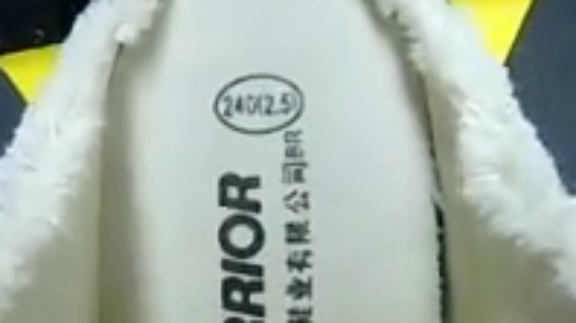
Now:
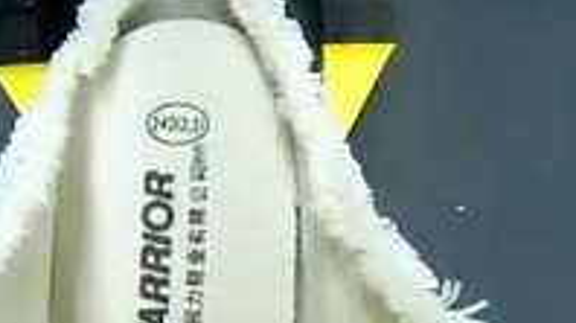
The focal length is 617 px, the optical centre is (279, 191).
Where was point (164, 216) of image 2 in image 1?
[250, 236]
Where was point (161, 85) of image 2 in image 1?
[231, 53]
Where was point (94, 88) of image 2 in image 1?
[137, 63]
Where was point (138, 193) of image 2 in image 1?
[211, 206]
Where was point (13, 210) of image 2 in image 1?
[28, 231]
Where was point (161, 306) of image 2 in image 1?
out of view
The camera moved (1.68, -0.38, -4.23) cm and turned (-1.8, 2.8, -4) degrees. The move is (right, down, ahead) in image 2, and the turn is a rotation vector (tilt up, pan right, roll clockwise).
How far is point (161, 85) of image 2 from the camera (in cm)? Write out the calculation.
In image 1: (231, 53)
Lens distortion: small
Corrected for the turn = (231, 53) rotated by (1.8, -2.8, 4) degrees = (211, 28)
Shift in y = 28 - 85 = -57 px
Pixels from centre = 28 - 191 = -163 px
Depth = (focal length · move down - pixels from centre · move ahead) / shift = (617 · (-0.38) - (-163) · (-4.23)) / (-57) = (-234.46 - 689.49) / (-57) = -923.95 / (-57) = 16.2 cm
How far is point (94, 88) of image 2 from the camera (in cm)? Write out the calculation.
In image 1: (137, 63)
Lens distortion: too large to triangulate
Depth by eye ≈ 15.8 cm
